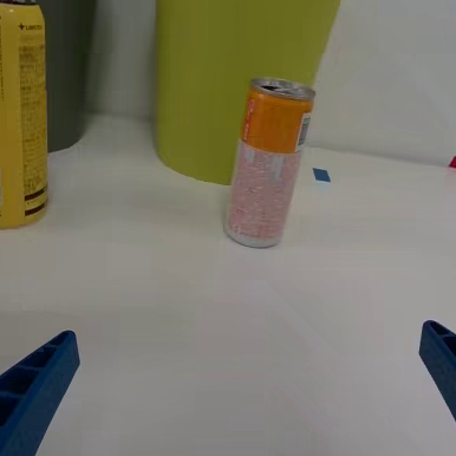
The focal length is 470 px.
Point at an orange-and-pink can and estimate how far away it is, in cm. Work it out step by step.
Pixel: (271, 163)
Edge pixels: (253, 247), (283, 80)
Size in pixels = sqrt((283 - 253)**2 + (247 - 80)**2) = 170 px
True size ~ 14.0 cm
Depth = focal length * true size / size in pixels = 470 * 14.0 / 170 = 38.7 cm
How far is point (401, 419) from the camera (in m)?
0.261
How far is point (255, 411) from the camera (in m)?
0.250
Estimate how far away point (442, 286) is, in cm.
39.6
